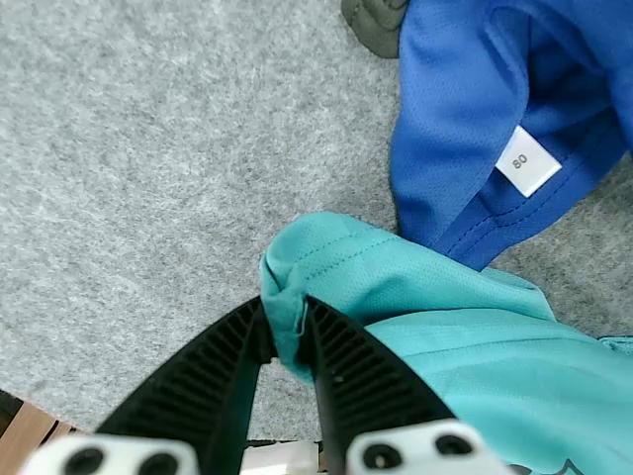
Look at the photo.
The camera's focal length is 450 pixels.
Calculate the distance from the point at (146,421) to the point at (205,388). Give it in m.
0.013 m.
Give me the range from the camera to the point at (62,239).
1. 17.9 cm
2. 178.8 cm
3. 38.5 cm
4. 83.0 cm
1. 17.9 cm
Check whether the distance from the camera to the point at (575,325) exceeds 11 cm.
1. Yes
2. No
1. Yes
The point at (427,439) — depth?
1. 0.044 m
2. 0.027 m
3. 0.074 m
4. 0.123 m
3. 0.074 m
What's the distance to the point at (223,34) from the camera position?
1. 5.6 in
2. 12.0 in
1. 5.6 in
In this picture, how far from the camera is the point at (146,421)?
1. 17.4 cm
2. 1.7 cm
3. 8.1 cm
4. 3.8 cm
3. 8.1 cm
